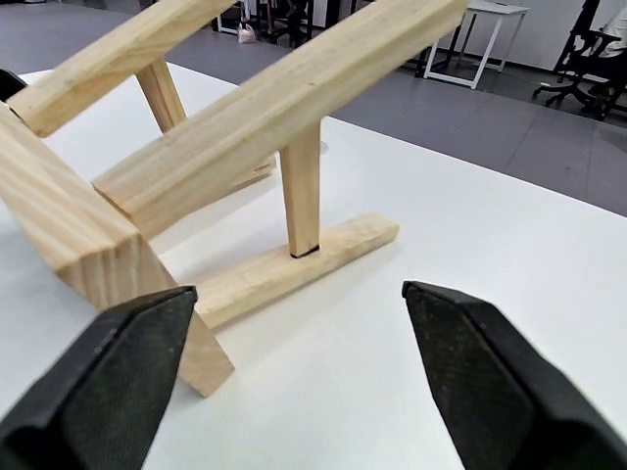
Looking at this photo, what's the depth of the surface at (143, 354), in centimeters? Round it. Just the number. 7
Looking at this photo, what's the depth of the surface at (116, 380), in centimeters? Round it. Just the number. 6
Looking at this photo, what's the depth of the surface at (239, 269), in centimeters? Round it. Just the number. 22
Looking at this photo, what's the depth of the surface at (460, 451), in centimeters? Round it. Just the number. 7
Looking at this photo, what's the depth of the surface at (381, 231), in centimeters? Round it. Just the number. 26
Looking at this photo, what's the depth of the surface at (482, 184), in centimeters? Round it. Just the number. 35
